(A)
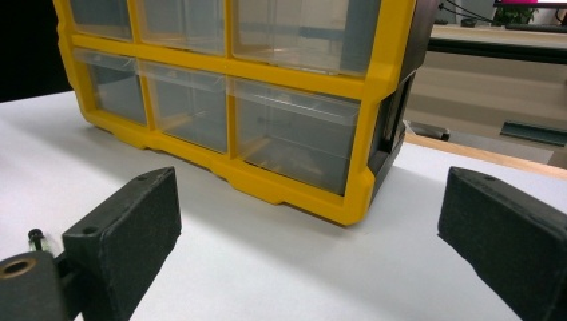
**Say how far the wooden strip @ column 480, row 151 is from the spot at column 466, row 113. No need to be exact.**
95 cm

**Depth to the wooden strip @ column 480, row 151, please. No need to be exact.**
43 cm

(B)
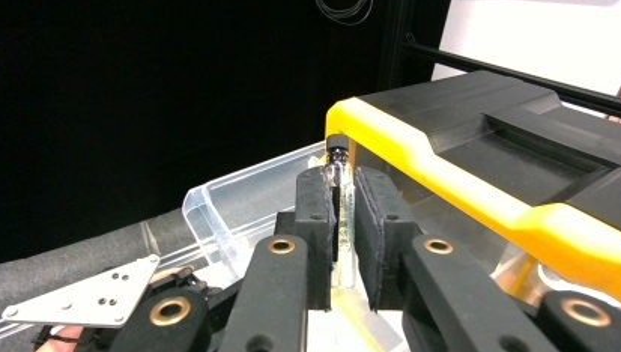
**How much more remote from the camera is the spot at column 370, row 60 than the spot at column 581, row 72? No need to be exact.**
31 cm

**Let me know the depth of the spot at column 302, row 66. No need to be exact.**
130 cm

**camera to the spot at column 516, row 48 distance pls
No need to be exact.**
123 cm

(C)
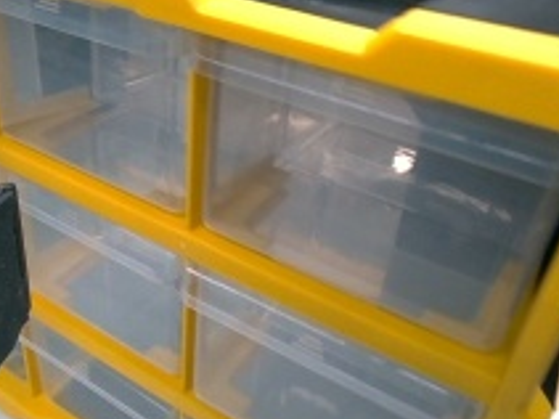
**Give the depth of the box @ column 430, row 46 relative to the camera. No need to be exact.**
14 cm

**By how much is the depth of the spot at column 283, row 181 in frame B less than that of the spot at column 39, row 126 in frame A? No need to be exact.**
20 cm

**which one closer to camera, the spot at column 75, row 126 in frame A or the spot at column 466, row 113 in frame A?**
the spot at column 75, row 126 in frame A

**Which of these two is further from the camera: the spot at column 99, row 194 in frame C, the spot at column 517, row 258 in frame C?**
the spot at column 99, row 194 in frame C

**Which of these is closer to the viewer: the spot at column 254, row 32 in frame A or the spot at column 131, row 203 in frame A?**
the spot at column 131, row 203 in frame A

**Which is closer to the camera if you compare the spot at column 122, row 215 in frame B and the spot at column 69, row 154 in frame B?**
the spot at column 69, row 154 in frame B

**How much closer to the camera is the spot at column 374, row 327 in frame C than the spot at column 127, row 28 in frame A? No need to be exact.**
10 cm

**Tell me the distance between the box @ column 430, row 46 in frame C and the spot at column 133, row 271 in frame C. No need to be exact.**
18 cm

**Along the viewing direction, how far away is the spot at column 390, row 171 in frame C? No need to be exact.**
18 cm

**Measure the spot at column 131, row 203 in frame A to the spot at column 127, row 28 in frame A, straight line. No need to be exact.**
30 cm

